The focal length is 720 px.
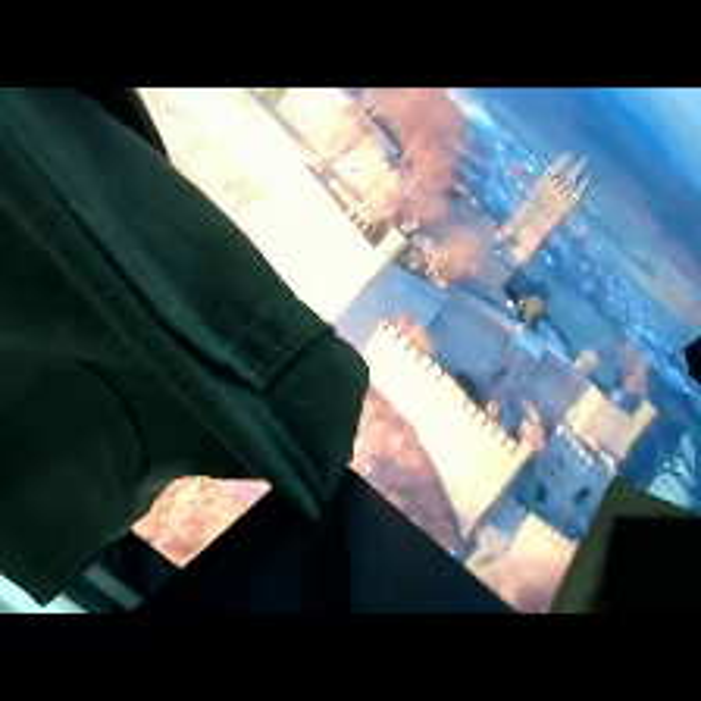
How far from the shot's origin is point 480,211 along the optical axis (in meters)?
0.580

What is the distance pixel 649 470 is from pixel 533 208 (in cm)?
25.0

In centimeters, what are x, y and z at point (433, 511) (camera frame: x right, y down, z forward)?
(10.3, 9.8, 57.5)

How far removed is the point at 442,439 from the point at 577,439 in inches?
4.87

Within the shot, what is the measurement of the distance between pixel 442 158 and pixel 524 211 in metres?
0.082

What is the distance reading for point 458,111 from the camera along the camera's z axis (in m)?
0.573

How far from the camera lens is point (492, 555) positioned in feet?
1.932

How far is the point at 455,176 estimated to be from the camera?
0.573m

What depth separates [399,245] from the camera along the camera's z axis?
562mm

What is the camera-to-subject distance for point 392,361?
1.852 ft

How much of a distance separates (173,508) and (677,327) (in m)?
0.459

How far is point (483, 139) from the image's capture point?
0.579 m

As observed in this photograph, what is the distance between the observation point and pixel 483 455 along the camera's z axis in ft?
1.922

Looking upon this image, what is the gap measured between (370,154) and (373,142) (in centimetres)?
1.0

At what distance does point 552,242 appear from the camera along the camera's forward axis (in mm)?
597

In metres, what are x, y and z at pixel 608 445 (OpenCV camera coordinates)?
(0.261, 0.049, 0.616)

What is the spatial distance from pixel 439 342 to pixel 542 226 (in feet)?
0.438

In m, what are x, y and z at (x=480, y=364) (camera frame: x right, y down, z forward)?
(0.143, -0.020, 0.584)
